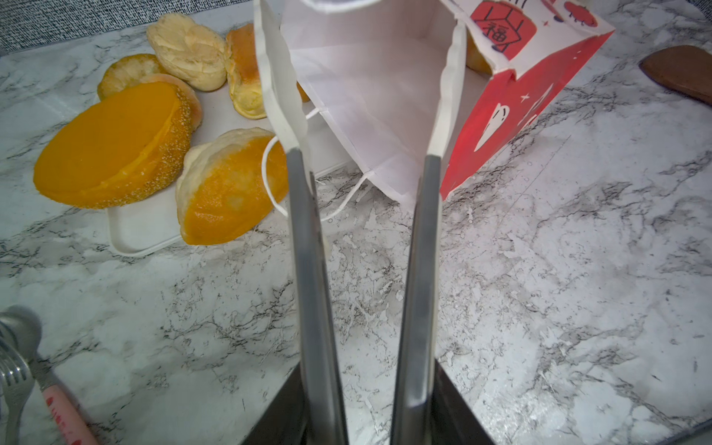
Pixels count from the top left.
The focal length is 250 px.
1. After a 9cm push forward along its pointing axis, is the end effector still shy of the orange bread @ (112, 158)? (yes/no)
Yes.
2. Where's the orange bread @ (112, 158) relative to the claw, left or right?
Left.
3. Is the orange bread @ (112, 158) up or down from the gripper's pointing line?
Up.
